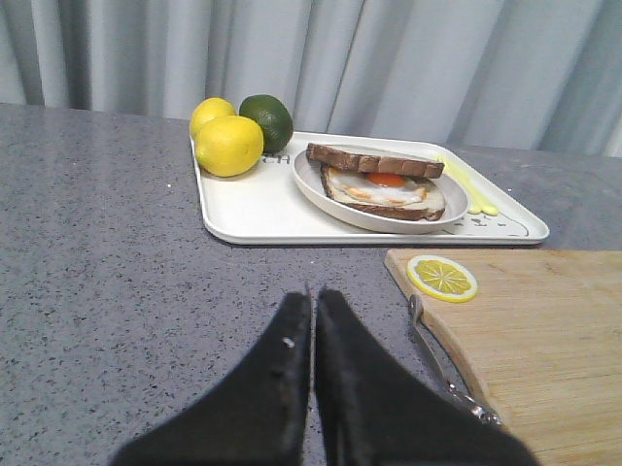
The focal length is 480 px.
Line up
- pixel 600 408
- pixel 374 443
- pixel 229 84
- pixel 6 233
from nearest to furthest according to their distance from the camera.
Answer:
pixel 374 443, pixel 600 408, pixel 6 233, pixel 229 84

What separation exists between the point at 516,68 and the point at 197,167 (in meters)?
0.58

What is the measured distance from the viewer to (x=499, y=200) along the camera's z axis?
1.961ft

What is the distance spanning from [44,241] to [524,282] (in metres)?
0.40

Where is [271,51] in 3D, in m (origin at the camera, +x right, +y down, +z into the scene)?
(-0.055, -0.218, 0.654)

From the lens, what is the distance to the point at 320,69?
2.245ft

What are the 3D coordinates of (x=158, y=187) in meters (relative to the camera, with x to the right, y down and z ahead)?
(-0.154, -0.024, 0.482)

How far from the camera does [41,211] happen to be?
0.41 metres

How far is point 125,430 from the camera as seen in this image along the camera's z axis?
0.821 feet

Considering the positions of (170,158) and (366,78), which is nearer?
(170,158)

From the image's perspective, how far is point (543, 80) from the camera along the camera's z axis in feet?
2.66

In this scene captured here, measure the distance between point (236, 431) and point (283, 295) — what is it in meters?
0.31

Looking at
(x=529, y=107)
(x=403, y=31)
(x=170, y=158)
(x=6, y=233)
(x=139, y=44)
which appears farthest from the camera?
(x=529, y=107)

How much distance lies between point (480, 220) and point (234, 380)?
51.1 centimetres

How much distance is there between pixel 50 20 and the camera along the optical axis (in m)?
0.57

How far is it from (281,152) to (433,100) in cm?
31.4

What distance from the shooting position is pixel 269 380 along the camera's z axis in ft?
0.26

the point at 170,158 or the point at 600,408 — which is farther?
the point at 170,158

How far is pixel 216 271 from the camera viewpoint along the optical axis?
380 millimetres

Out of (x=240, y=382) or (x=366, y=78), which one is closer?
(x=240, y=382)

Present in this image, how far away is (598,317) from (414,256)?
154 mm

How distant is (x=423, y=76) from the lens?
30.54 inches

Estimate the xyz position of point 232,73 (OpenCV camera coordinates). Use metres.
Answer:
(-0.113, -0.198, 0.684)
